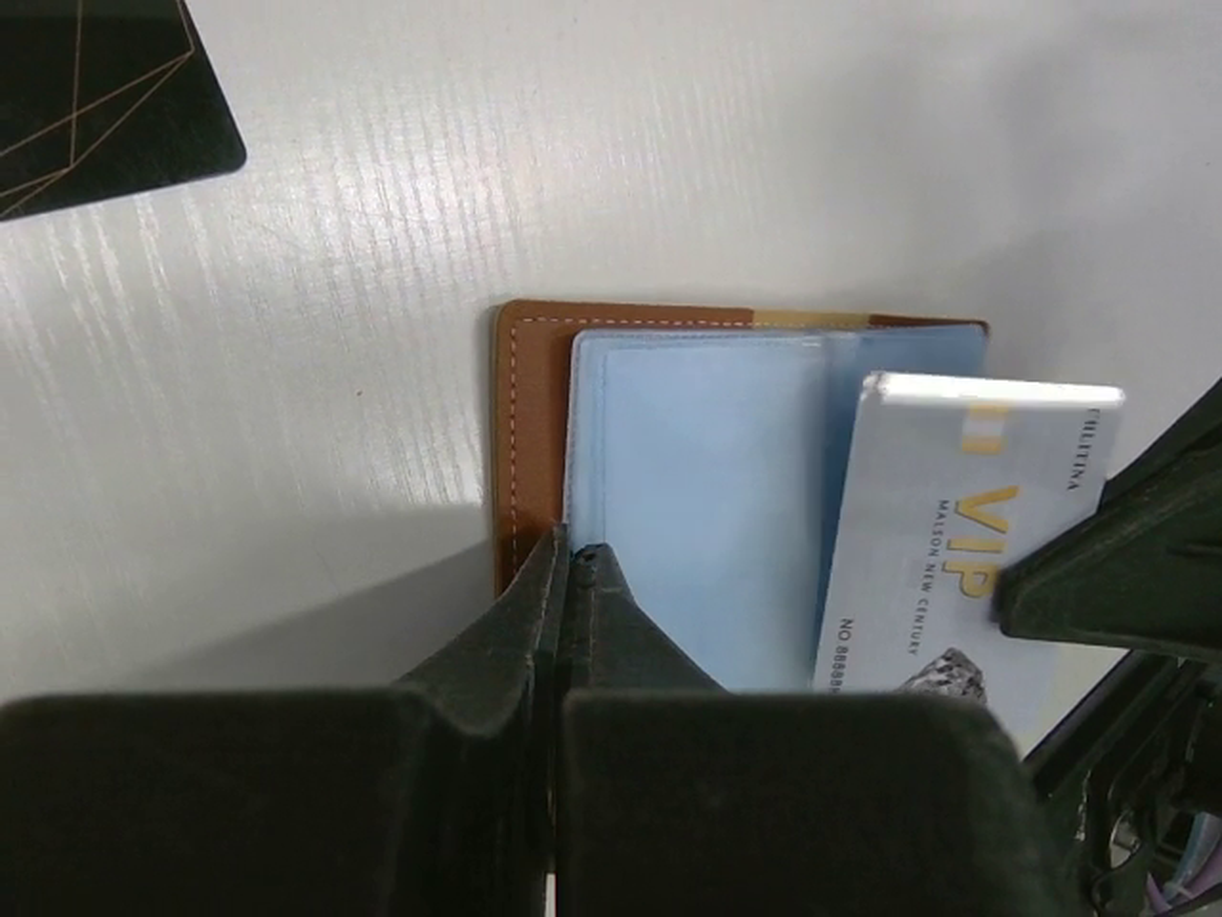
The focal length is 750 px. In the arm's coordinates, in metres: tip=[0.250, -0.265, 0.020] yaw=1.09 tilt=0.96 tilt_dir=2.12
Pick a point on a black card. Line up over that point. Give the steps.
Black card: pixel (111, 104)
Where the gripper would land: (560, 554)
Error right in the picture ≈ -0.075 m
Error up in the picture ≈ 0.074 m
Picture right, in the arm's axes = (cos(yaw), sin(yaw)) = (cos(1.09), sin(1.09)) = (0.462, 0.887)
Picture up, in the arm's axes = (-sin(yaw), cos(yaw)) = (-0.887, 0.462)
Move = error right × picture right + error up × picture up = -0.075 × (0.462, 0.887) + 0.074 × (-0.887, 0.462) = (-0.100, -0.032) m
Target = tip + move = (0.250, -0.265) + (-0.100, -0.032) = (0.150, -0.297) m
Length of the move = √((-0.100)² + (-0.032)²) = 0.105 m
Already lined up (within 0.02 m)? 0.105 ≥ 0.02, so no
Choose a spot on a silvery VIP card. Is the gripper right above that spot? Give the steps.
Silvery VIP card: pixel (969, 469)
Where the gripper would land: (560, 554)
Error right in the picture ≈ 0.067 m
Error up in the picture ≈ 0.018 m
Picture right, in the arm's axes = (cos(yaw), sin(yaw)) = (cos(1.09), sin(1.09)) = (0.462, 0.887)
Picture up, in the arm's axes = (-sin(yaw), cos(yaw)) = (-0.887, 0.462)
Move = error right × picture right + error up × picture up = 0.067 × (0.462, 0.887) + 0.018 × (-0.887, 0.462) = (0.015, 0.068) m
Target = tip + move = (0.250, -0.265) + (0.015, 0.068) = (0.265, -0.197) m
Length of the move = √(0.015² + 0.068²) = 0.070 m
Lined up (within 0.02 m)? 0.070 ≥ 0.02, so no
